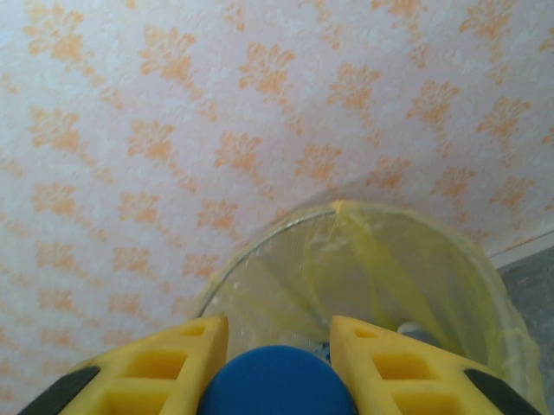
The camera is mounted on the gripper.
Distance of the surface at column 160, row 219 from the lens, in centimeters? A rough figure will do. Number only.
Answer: 43
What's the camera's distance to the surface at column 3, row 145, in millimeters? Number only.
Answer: 348
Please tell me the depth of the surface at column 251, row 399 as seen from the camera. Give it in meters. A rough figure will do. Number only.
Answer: 0.06
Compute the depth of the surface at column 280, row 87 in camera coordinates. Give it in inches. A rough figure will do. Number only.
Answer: 14
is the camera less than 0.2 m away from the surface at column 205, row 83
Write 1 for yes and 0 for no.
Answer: 0
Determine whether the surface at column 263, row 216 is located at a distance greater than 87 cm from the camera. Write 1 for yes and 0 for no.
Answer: 0
